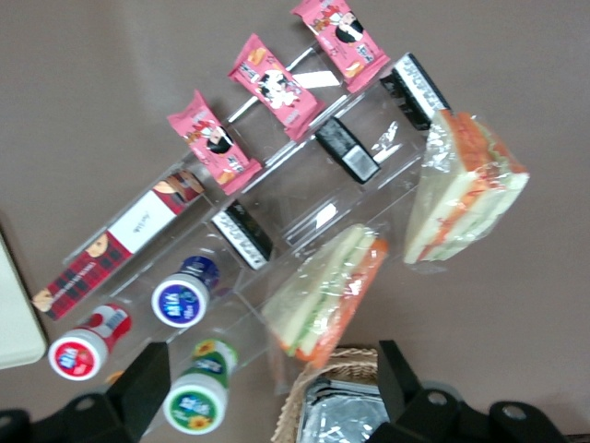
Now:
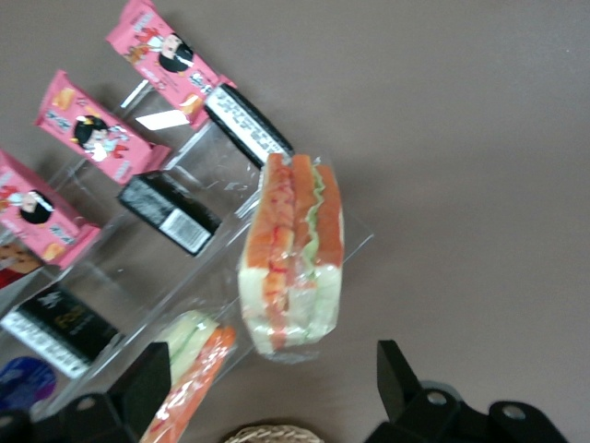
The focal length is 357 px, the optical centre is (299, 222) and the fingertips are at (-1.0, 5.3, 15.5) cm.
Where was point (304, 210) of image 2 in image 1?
[484, 146]
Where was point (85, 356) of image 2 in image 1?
[265, 253]
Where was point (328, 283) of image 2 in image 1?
[515, 188]
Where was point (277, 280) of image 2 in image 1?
[481, 182]
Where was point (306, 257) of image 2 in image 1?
[501, 169]
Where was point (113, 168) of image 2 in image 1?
[285, 115]
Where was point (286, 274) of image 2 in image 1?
[486, 180]
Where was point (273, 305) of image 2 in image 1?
[462, 206]
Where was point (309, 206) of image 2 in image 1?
[486, 144]
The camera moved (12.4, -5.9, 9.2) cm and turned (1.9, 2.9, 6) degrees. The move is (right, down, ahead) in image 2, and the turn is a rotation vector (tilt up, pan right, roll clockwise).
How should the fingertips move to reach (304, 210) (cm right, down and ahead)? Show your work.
Same point in image 1: (484, 146)
Lens distortion: small
With the camera's turn undone = (484, 146) rotated by (-1.9, -2.9, -6) degrees = (452, 143)
Parallax in x = 452 − 304 = 148 px
Pixels from centre = 452 − 299 = 153 px
Depth = (focal length × move right − pixels from centre × move ahead) / parallax = (357 × 12.4 − 153 × 9.2) / 148 = (4426.8 − 1407.6) / 148 = 3019.2 / 148 = 20.4 cm
Right of the camera = (x − centre x) × depth / focal length = (304 − 299) × 20.4 / 357 = 0.3 cm
Down from the camera = (y − centre y) × depth / focal length = (210 − 222) × 20.4 / 357 = -0.7 cm
From the fingertips = (right, down, depth) − fingertips = (0.3, -0.7, 20.4) − (-1.0, 5.3, 15.5) = (1.3, -6.0, 4.9) cm
Between the fingers? no
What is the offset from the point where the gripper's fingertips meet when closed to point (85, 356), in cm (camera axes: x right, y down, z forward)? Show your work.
Same point in image 1: (265, 253)
Lens distortion: small
With the camera's turn undone = (265, 253) rotated by (-1.9, -2.9, -6) degrees = (251, 270)
Parallax in x = 251 − 85 = 166 px
Pixels from centre = 251 − 299 = -48 px
Depth = (focal length × move right − pixels from centre × move ahead) / parallax = (357 × 12.4 − (-48) × 9.2) / 166 = (4426.8 − (-441.6)) / 166 = 4868.4 / 166 = 29.3 cm
Right of the camera ≈ -17.8 cm
Down from the camera ≈ 11.2 cm
From the fingertips = (right, down, depth) − fingertips = (-17.8, 11.2, 29.3) − (-1.0, 5.3, 15.5) = (-16.8, 5.9, 13.8) cm
Between the fingers? no
